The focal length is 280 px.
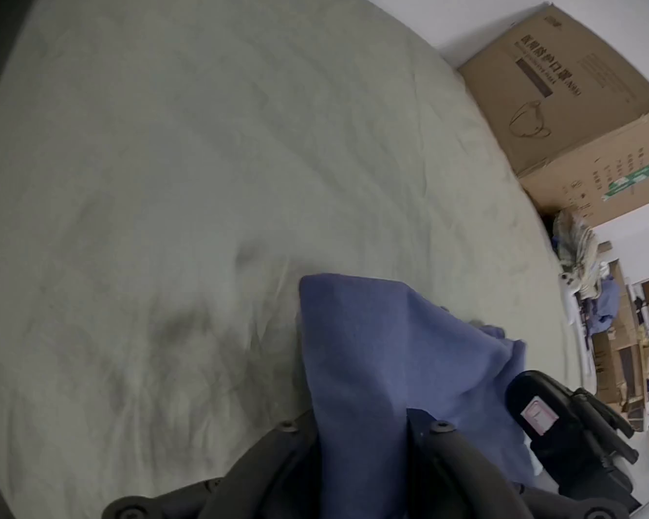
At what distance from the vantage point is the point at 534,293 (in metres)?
0.351

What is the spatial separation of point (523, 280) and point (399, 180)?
0.872ft

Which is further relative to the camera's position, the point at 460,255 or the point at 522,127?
the point at 522,127

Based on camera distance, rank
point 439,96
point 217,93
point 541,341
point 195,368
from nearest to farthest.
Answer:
1. point 195,368
2. point 217,93
3. point 541,341
4. point 439,96

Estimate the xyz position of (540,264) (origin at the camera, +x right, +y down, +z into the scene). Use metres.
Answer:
(0.418, -0.002, 0.427)

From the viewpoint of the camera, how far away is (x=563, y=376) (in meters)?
0.332

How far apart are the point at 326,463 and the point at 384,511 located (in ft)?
0.092

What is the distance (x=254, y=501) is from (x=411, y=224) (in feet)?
0.712

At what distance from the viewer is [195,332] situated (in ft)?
0.370

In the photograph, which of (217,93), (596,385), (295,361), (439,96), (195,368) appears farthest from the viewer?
(596,385)

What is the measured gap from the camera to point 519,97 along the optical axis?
1.949ft

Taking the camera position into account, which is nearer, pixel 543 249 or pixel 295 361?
pixel 295 361

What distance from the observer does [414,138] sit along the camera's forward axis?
29.9 centimetres

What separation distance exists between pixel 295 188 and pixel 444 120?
0.358 meters

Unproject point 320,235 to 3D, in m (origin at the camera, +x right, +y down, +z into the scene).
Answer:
(-0.003, -0.014, 0.169)

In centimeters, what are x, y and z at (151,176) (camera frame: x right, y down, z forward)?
(-9.3, -4.6, 12.8)

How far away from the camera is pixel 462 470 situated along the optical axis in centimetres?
5.3

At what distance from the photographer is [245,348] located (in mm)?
121

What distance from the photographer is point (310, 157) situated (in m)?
0.193

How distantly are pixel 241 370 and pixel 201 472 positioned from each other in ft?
0.165

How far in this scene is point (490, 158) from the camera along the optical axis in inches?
18.91

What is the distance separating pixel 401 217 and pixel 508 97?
79.0cm

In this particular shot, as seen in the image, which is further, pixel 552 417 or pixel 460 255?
pixel 460 255
